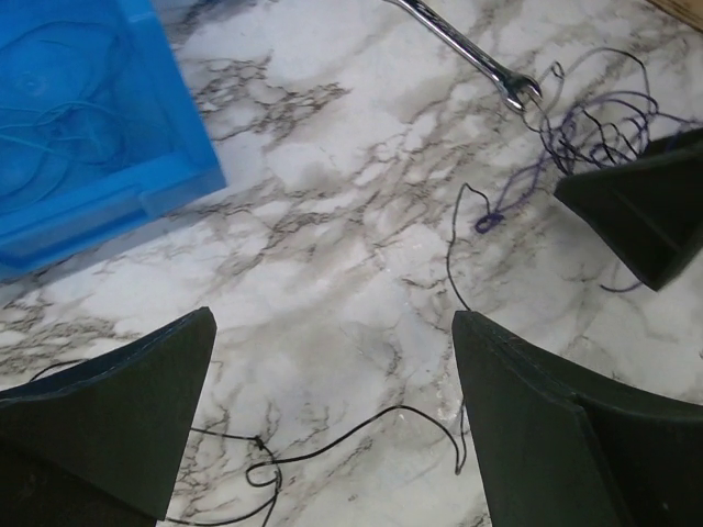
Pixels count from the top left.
Am I to the right of the blue bin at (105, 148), meaning I should slide left? Reply YES or NO. -> YES
Is the gap between the fingertips and the silver wrench smaller than 0.4 metres? Reply YES or NO. -> YES
How far in front of the tool tip does the blue bin sit along the approach axis, ignoring sideways offset in m? A rough figure will do. -> approx. 0.13 metres
